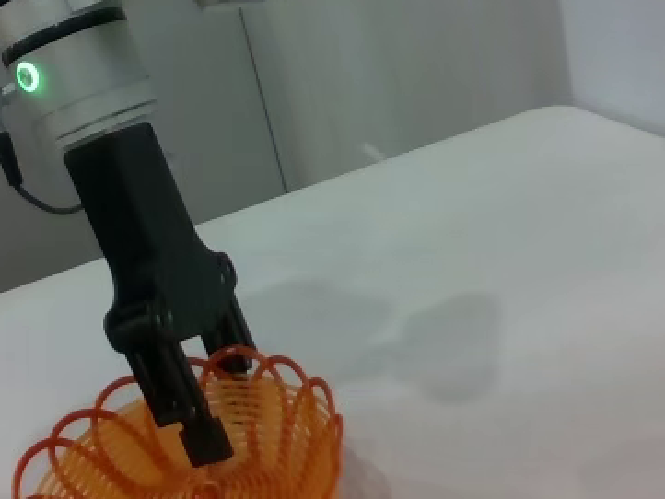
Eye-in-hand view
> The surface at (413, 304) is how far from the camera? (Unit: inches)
25.4 inches
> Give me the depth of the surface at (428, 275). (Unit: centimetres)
67.5 centimetres
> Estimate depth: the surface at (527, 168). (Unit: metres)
0.793 metres
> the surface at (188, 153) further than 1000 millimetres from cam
Yes
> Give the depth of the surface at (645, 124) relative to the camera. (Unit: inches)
31.6 inches
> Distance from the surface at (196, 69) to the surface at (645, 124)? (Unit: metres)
1.245 metres
